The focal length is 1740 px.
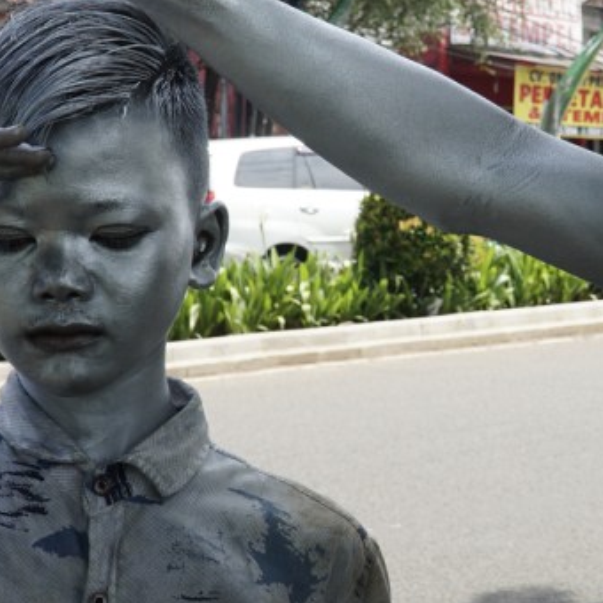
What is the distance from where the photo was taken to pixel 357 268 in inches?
481

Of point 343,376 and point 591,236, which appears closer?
point 591,236

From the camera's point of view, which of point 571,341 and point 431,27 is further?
point 431,27

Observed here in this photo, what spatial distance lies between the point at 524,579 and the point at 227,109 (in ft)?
74.4

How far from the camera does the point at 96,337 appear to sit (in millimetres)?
1607

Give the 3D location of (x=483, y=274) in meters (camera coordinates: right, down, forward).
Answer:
(1.35, -0.20, 12.84)

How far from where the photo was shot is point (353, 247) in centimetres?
1255

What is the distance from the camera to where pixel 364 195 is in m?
13.2

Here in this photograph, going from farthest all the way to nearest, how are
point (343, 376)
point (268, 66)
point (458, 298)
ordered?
point (458, 298) → point (343, 376) → point (268, 66)

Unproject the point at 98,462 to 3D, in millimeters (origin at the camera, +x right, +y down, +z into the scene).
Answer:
(-187, 148, 1623)

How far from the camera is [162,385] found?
1692 mm

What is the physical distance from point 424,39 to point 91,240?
27.1 m

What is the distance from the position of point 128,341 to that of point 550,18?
29.4 m

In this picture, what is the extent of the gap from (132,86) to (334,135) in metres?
0.24

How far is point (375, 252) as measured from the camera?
40.4 feet

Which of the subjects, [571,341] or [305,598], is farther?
[571,341]

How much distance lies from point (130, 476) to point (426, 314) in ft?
35.8

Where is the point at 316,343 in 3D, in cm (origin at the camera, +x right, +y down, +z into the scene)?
(10, 26, 1099)

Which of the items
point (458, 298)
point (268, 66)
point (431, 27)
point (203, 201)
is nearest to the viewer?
point (268, 66)

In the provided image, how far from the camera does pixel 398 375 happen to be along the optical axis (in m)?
10.2

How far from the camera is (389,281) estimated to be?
40.3ft

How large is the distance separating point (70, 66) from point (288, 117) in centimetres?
24

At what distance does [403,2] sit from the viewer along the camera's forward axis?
27.8 meters
